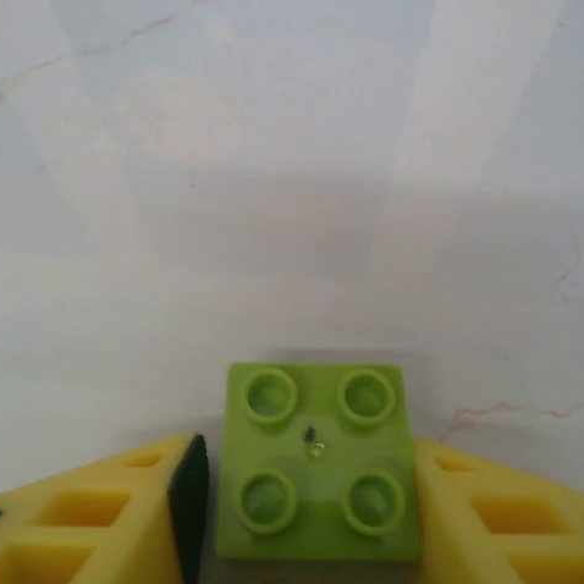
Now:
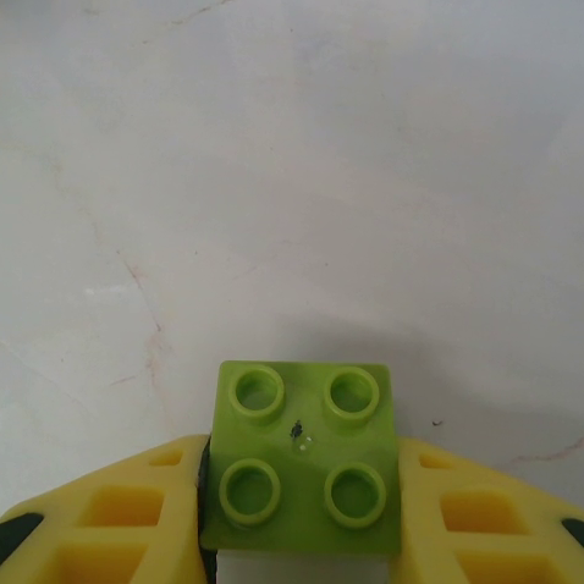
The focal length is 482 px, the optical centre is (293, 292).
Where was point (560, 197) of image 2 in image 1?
[355, 213]
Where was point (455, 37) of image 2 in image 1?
[227, 100]
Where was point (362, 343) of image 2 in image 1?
[192, 404]
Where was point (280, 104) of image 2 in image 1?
[62, 185]
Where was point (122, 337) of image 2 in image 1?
out of view
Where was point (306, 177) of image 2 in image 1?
[100, 248]
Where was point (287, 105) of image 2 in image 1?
[71, 185]
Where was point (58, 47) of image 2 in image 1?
out of view
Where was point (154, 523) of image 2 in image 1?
on the gripper
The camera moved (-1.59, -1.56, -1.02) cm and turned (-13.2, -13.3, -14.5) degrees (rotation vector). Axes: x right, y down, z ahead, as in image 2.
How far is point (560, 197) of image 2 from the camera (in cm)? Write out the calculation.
In image 1: (355, 213)
Lens distortion: small
Corrected for the turn = (355, 213) rotated by (13.2, 13.3, 14.5) degrees = (518, 120)
Parallax in y = 120 - 197 = -77 px
Pixels from centre = 120 - 292 = -172 px
Depth = (focal length * move down - pixels from centre * move ahead) / parallax = (482 * (-1.56) - (-172) * (-1.02)) / (-77) = (-751.92 - 175.44) / (-77) = -927.36 / (-77) = 12.0 cm
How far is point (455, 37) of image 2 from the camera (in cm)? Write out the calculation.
In image 1: (227, 100)
Lens distortion: small
Corrected for the turn = (227, 100) rotated by (13.2, 13.3, 14.5) degrees = (410, -43)
Parallax in y = -43 - 37 = -80 px
Pixels from centre = -43 - 292 = -335 px
Depth = (focal length * move down - pixels from centre * move ahead) / parallax = (482 * (-1.56) - (-335) * (-1.02)) / (-80) = (-751.92 - 341.7) / (-80) = -1093.62 / (-80) = 13.7 cm
